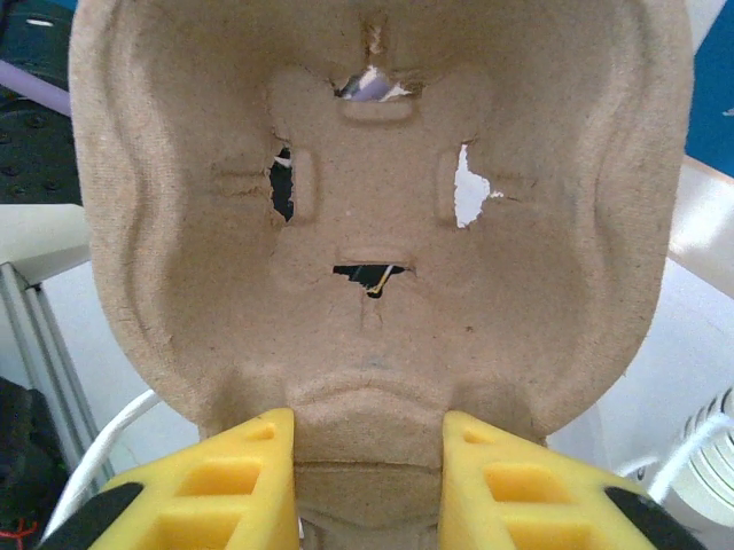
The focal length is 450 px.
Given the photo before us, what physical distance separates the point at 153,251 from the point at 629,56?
0.288ft

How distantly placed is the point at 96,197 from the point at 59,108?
109 mm

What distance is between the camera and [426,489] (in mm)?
90

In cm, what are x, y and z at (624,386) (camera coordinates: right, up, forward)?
(28.7, -12.3, 49.4)

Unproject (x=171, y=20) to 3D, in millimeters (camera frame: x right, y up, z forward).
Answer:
(-34, 45, 78)

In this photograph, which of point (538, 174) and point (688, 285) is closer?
point (538, 174)

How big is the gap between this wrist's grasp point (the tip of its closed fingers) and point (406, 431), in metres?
0.011

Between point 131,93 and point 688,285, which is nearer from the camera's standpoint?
point 131,93

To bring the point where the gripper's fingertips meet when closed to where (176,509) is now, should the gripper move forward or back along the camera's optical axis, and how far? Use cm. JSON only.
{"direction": "back", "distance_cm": 3.5}

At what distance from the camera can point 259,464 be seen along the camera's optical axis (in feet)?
0.230

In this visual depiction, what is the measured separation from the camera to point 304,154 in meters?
0.113

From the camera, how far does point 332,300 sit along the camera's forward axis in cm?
11.0

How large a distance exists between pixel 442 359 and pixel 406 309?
1.6 centimetres

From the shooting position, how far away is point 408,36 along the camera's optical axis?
0.099 metres

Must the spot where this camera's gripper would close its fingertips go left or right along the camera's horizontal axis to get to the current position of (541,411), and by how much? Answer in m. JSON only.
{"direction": "right", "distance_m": 0.033}

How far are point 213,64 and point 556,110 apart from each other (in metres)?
0.069

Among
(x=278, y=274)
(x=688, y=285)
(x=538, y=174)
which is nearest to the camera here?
(x=538, y=174)

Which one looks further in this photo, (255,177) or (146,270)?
(255,177)

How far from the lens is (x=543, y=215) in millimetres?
91

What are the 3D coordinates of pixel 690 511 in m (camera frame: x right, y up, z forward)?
(0.260, -0.189, 0.357)

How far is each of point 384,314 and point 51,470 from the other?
451mm

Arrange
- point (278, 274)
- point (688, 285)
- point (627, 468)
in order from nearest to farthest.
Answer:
point (278, 274)
point (627, 468)
point (688, 285)

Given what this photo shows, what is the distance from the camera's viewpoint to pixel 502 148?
0.104 meters

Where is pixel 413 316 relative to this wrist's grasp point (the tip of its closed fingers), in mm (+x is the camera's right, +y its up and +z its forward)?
(10, 24, 11)

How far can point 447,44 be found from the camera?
0.328 ft

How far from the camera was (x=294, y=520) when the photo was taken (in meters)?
0.073

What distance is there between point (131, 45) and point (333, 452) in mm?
81
